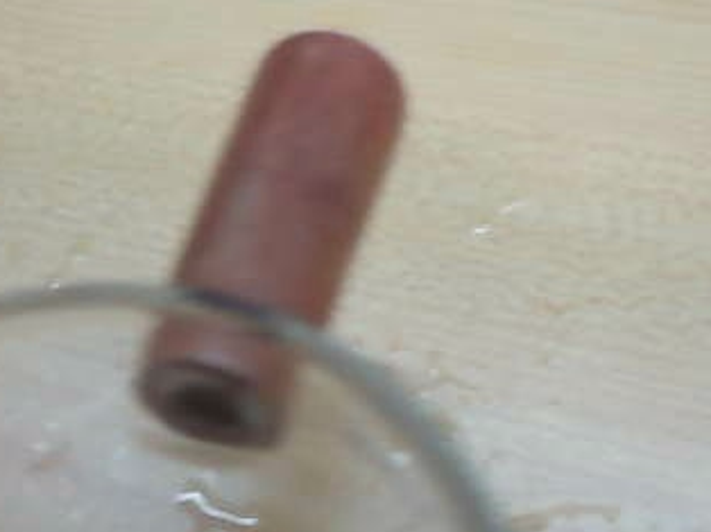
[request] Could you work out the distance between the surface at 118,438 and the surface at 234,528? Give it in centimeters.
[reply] 2.0
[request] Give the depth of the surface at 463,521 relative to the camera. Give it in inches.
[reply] 5.0
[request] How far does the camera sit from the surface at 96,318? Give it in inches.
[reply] 5.7
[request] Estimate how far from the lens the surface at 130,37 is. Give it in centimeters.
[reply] 18.4
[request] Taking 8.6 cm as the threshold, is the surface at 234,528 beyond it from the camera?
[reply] Yes
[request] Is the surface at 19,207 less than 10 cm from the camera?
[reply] No
